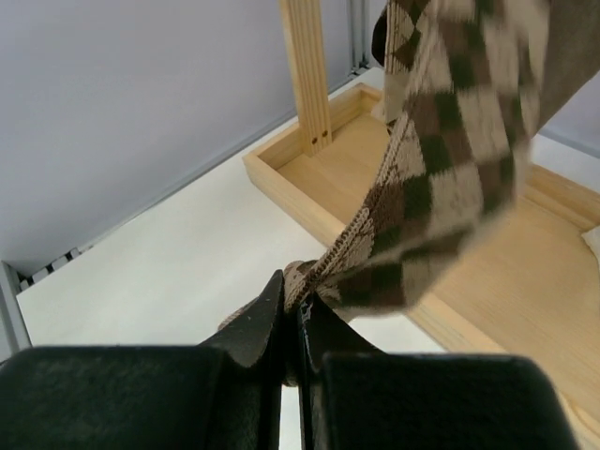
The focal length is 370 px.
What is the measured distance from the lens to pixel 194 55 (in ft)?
1.79

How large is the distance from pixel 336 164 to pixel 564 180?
0.29 metres

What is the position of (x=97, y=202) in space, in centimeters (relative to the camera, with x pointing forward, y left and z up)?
(57.4, 31.8, 4.0)

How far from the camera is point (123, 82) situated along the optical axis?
1.643ft

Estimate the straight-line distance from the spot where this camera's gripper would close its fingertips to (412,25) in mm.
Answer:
141

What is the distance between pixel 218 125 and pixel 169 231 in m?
0.22

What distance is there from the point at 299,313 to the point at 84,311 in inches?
17.97

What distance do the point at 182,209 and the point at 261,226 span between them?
0.434ft

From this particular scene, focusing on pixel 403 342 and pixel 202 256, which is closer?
pixel 403 342

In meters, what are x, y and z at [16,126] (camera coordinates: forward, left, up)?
(0.450, 0.352, 0.127)

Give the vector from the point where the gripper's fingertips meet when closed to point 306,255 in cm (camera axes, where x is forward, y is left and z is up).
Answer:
(31.4, -1.1, -1.4)

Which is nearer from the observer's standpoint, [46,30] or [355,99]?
[46,30]

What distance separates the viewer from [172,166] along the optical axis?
0.63m

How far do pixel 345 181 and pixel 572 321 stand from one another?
1.014ft

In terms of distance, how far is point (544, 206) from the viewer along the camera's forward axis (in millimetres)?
445

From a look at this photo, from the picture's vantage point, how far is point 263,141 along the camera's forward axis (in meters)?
0.62

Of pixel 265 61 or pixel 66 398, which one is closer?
pixel 66 398

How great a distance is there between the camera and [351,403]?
0.03m

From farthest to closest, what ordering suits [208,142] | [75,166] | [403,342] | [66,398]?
[208,142] → [75,166] → [403,342] → [66,398]

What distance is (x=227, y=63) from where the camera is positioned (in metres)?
0.59

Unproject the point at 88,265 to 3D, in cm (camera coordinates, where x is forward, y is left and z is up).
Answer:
(50.5, 29.3, -5.2)

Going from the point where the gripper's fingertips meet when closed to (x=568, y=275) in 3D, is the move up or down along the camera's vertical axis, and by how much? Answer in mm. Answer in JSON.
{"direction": "down", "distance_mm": 31}

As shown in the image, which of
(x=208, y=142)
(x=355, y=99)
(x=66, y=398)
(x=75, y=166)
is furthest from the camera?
(x=208, y=142)

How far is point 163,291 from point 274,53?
43.7cm

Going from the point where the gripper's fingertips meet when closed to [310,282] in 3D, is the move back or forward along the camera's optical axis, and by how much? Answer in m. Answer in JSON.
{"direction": "back", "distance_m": 0.031}

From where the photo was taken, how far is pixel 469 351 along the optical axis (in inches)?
13.08

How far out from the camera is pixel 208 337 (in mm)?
415
